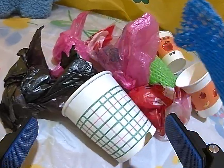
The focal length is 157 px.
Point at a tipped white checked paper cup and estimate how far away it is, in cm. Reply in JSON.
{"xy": [111, 115], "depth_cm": 13.1}
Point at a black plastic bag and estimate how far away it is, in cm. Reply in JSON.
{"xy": [36, 81], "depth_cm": 14.2}
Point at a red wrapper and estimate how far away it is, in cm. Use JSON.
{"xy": [152, 102], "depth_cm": 18.1}
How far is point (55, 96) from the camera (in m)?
0.145
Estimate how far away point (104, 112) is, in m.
0.132
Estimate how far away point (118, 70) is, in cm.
19.4
